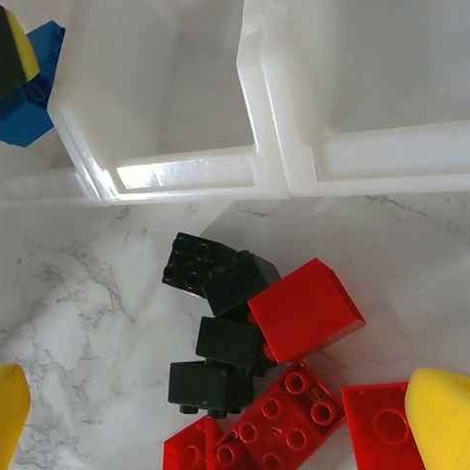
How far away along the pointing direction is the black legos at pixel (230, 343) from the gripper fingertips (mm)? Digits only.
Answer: 74
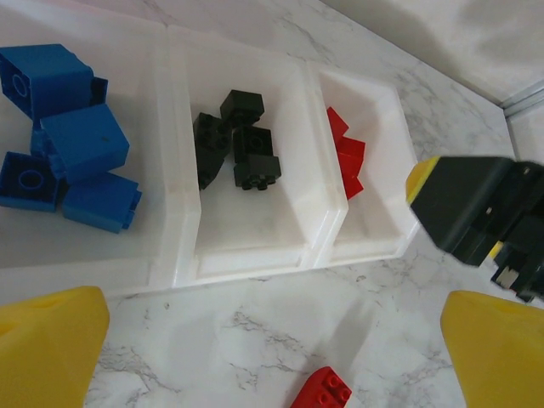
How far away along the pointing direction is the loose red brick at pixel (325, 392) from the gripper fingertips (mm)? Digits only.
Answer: 90
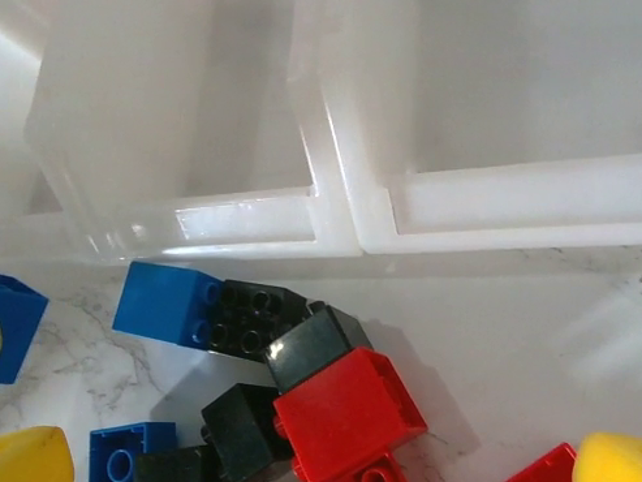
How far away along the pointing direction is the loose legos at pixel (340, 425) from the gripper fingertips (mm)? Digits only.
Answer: 61
